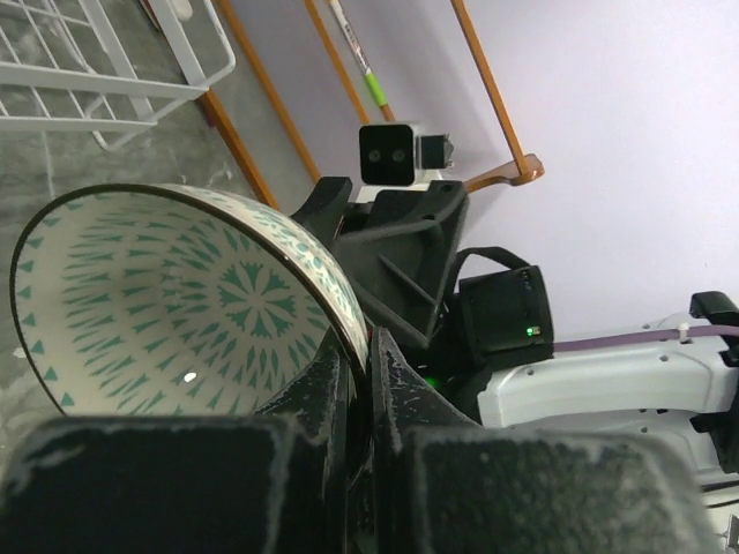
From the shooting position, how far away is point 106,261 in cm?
14.8

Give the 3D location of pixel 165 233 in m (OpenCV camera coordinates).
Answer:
(-0.066, -0.015, 0.147)

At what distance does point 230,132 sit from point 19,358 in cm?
31.8

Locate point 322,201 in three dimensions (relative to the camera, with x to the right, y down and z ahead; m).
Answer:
(-0.028, -0.048, 0.276)

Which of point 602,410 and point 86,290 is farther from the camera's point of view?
point 602,410

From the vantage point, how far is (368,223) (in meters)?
0.284

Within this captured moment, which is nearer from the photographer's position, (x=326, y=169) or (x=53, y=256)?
(x=53, y=256)

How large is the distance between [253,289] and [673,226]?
0.664 meters

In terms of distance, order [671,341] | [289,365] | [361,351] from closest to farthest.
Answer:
[361,351] < [289,365] < [671,341]

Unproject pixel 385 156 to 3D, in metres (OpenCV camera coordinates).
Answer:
(0.012, -0.086, 0.317)

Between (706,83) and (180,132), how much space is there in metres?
0.633

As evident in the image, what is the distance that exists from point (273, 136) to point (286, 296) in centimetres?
52.4

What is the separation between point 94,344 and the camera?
0.154 metres

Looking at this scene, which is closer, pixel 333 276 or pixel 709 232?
pixel 333 276

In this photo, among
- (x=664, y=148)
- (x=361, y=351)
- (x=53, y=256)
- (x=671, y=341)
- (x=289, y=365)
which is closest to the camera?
(x=361, y=351)

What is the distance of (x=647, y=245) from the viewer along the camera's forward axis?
641 millimetres

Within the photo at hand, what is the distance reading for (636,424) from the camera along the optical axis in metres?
0.364

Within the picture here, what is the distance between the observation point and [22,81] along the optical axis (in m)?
0.207

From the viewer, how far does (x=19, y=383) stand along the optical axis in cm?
25.0

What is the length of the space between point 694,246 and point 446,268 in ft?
1.865

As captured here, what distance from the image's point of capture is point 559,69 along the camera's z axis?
59.4cm

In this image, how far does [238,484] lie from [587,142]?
2.260 feet

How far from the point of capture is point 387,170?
319mm
